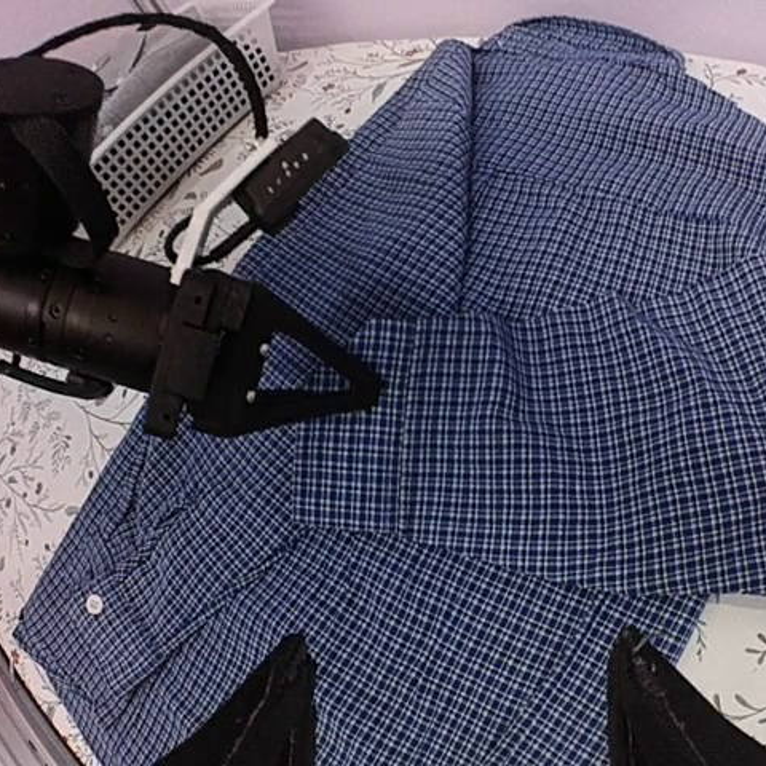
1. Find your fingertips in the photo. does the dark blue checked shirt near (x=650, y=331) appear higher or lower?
higher
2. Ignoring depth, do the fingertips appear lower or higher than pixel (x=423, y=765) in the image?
higher
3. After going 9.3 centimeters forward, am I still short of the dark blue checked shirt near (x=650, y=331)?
yes
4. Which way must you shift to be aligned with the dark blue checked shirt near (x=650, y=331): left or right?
right
